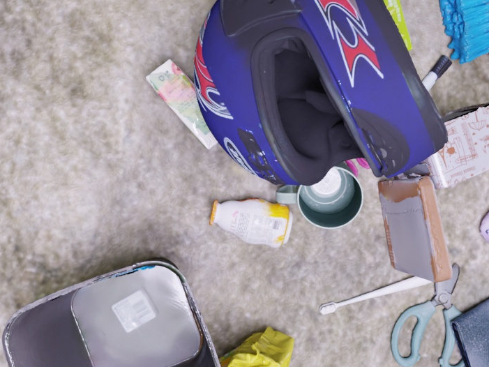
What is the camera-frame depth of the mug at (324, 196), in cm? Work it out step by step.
Edge pixels: (276, 201), (353, 172)
Actual span parallel to the image plane ≈ 11.0 cm
Span in pixels = √((353 - 276)² + (201 - 172)²) = 82 px
Focal length ≈ 640 px
Depth = focal length · actual span / span in pixels = 640 · 11.0 / 82 = 85.9 cm
